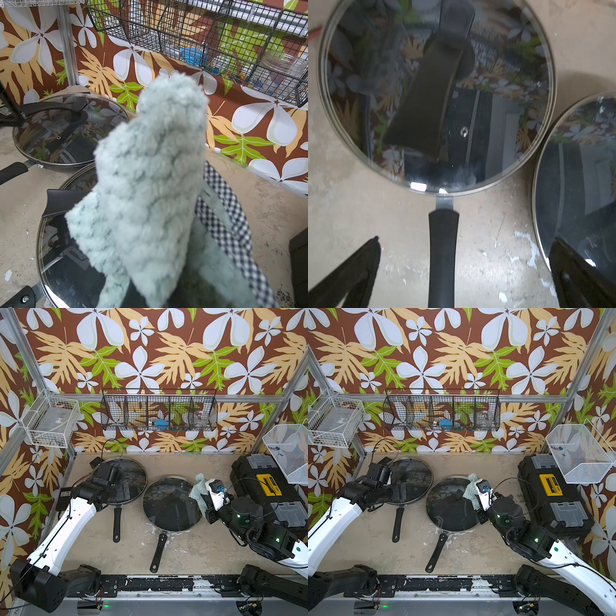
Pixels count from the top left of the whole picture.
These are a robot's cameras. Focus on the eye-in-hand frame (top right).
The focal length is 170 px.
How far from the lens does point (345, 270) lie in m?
0.072

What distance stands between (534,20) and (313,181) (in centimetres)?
39.8

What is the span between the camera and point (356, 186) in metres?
0.282

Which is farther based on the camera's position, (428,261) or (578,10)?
(578,10)

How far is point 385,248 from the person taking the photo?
278mm

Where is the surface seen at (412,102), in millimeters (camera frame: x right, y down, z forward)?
(-39, -38, 136)

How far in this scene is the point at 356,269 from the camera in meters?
0.078

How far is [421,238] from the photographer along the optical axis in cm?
28.6

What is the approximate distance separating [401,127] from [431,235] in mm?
137

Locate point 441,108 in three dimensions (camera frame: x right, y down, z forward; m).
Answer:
(-0.017, -0.034, 0.138)

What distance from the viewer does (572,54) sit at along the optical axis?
356 mm

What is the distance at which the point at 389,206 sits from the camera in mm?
285

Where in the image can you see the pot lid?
[501,80]

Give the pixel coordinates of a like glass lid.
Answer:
[595,173]

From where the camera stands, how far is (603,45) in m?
0.368

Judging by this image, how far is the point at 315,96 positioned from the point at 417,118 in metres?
0.266

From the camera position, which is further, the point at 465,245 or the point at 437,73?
the point at 465,245

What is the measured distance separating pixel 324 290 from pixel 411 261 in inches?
9.77

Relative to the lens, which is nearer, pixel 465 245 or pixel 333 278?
pixel 333 278
